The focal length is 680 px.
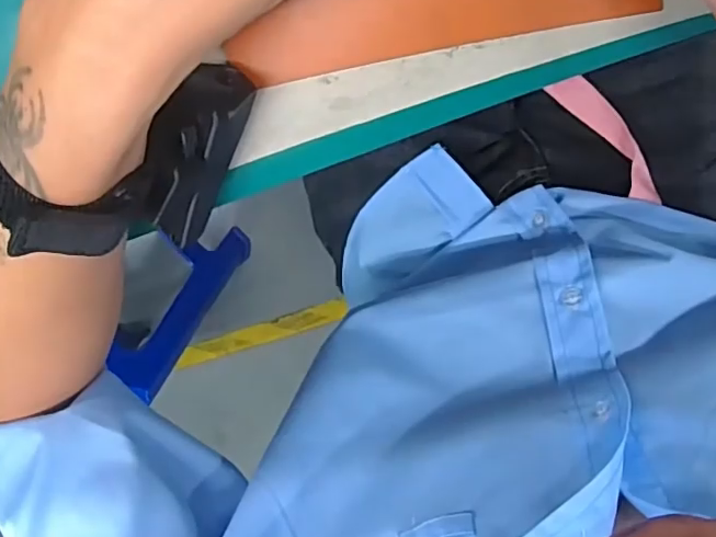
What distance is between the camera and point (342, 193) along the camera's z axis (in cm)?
49.7

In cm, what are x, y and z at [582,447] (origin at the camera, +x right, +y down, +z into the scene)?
(9.7, 8.2, 28.2)

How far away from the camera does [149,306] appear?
1.139 m

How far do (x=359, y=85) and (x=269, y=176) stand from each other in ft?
0.189

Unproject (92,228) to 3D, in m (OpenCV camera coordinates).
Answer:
(-0.086, -0.011, 0.206)

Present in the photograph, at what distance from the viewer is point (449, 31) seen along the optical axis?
247 mm

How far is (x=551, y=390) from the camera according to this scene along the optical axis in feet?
1.106

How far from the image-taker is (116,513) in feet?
0.841

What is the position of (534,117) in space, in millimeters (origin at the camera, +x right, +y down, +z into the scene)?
(136, -116, 503)

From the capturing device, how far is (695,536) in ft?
0.268

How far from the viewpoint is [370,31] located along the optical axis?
0.249 metres

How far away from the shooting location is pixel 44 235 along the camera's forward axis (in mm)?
194

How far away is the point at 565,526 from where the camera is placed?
0.693 ft

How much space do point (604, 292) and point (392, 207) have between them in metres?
0.170
